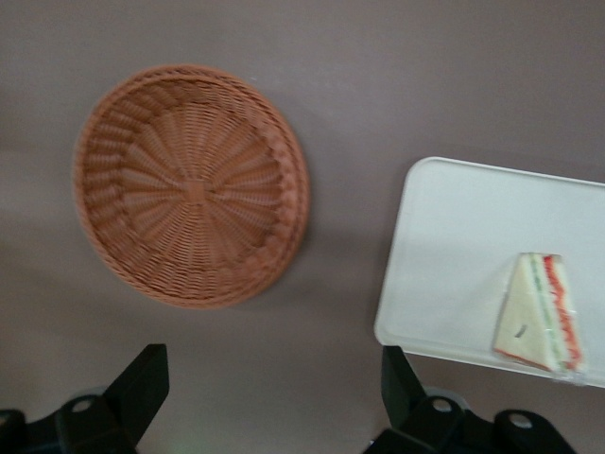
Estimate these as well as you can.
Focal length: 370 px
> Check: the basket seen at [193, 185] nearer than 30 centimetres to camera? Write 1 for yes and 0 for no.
0
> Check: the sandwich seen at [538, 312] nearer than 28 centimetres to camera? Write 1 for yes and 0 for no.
0
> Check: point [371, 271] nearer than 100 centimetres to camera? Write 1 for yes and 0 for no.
1
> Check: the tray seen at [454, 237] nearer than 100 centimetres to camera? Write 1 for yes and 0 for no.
1
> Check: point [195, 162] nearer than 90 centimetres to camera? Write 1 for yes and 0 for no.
1
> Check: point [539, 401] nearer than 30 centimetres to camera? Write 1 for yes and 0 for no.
0
